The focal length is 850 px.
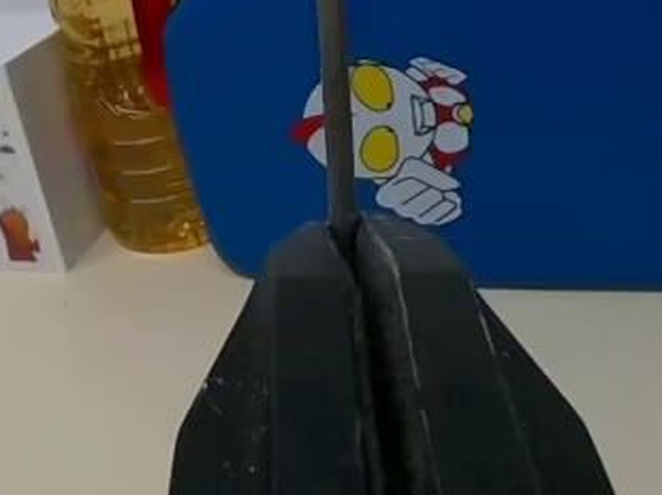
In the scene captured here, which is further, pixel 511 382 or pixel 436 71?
pixel 436 71

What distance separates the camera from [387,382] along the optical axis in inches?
2.85

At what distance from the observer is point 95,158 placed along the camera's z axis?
1.829 ft

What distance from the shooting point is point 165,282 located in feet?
1.78

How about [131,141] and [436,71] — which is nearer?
[436,71]

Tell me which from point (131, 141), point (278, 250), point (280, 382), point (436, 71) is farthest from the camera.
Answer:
point (131, 141)

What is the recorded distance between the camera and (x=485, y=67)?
0.42 metres

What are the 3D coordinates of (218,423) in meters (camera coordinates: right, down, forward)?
(-0.009, 0.014, 0.067)

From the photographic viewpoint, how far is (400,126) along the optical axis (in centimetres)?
44.9

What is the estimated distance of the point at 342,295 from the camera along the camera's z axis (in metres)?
0.08

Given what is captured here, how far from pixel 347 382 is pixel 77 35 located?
503mm

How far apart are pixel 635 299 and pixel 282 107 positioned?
0.716 feet

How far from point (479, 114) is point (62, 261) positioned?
29.7 cm

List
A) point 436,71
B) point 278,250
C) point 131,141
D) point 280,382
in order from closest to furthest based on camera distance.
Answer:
point 280,382, point 278,250, point 436,71, point 131,141

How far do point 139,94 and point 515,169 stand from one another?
0.24 m

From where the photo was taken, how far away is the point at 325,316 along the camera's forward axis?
75 millimetres

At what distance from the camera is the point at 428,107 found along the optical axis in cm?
44.0

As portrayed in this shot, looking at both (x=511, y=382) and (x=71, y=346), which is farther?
(x=71, y=346)

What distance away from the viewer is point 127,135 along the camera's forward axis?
535 mm

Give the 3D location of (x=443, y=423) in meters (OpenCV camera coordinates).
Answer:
(0.008, 0.013, 0.065)

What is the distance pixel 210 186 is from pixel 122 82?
97mm

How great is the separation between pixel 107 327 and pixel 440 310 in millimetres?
458

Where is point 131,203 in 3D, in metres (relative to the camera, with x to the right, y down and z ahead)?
(-0.135, -0.030, 0.559)
